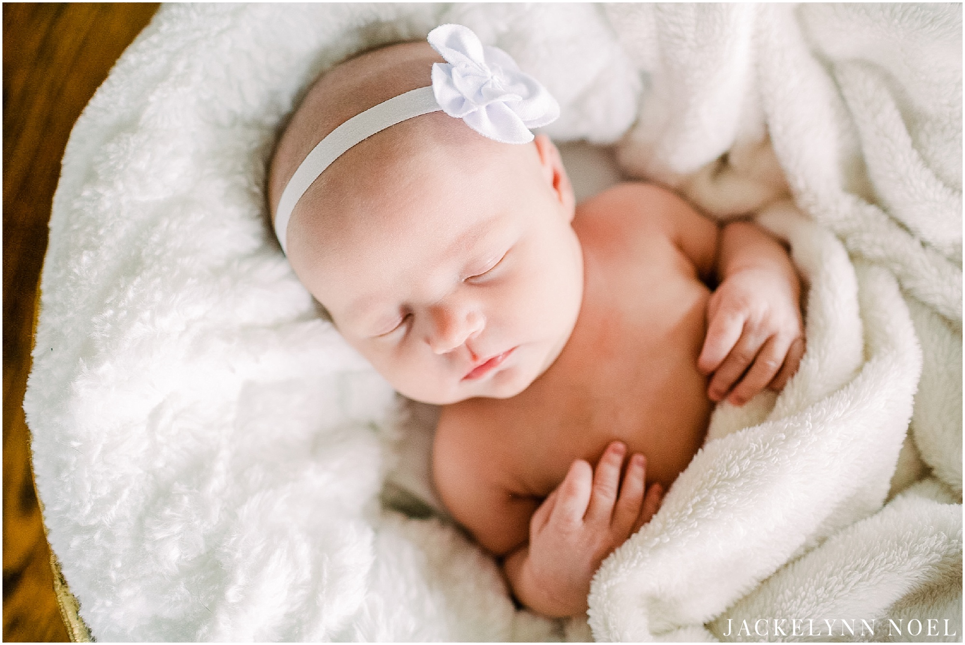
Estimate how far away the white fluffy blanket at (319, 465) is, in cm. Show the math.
Opposite edges: (35, 331), (961, 331)
Physical size ≈ 35.8 cm
Size in pixels = 961 − 35 = 926 px
Focal length ≈ 1310 px
Depth = focal length × physical size ÷ size in pixels = 1310 × 35.8 ÷ 926 = 50.6 cm
